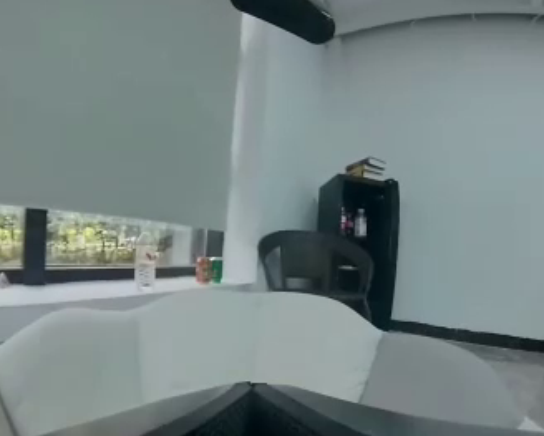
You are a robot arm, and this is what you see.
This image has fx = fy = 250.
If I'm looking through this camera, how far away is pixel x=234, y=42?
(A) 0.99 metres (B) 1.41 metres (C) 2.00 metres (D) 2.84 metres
B
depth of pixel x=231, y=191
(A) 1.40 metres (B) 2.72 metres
A
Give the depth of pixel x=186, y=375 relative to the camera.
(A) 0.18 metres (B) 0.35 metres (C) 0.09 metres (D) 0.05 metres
B
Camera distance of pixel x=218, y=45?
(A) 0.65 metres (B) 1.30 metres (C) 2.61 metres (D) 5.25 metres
B
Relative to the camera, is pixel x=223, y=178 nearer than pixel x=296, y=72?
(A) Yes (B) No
A
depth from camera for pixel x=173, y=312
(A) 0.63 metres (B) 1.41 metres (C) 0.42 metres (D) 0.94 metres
C
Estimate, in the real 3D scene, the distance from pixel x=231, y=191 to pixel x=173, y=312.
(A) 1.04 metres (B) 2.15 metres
A
